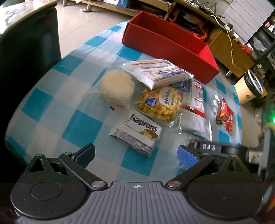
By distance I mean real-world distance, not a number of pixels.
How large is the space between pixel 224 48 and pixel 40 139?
117.8 centimetres

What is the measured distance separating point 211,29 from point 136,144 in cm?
121.5

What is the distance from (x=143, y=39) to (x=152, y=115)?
200 millimetres

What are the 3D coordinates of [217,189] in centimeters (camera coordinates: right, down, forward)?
(4.0, 3.6, 4.7)

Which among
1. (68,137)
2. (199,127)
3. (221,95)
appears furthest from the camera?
(221,95)

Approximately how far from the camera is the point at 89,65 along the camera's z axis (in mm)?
252

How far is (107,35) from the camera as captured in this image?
0.316 m

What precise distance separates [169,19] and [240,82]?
807 millimetres

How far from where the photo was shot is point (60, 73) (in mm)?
225

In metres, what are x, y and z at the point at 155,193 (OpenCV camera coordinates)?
(0.009, 0.037, 0.054)

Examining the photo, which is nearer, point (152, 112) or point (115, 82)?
point (115, 82)

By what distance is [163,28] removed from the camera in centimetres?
38.5

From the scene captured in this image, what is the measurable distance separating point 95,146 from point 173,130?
0.494 ft

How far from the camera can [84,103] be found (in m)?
0.217

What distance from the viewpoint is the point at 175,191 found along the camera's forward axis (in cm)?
5.3

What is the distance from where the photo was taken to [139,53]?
12.48 inches

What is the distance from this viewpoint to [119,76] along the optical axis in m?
0.212

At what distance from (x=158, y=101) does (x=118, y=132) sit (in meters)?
0.084

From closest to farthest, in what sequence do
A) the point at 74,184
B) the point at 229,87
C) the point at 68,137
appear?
1. the point at 74,184
2. the point at 68,137
3. the point at 229,87

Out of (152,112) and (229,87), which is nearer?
(152,112)

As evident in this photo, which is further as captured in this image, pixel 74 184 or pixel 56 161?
pixel 56 161

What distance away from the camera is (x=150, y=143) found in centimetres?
20.8

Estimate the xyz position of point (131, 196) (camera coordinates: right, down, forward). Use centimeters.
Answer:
(-0.3, 3.7, 5.1)
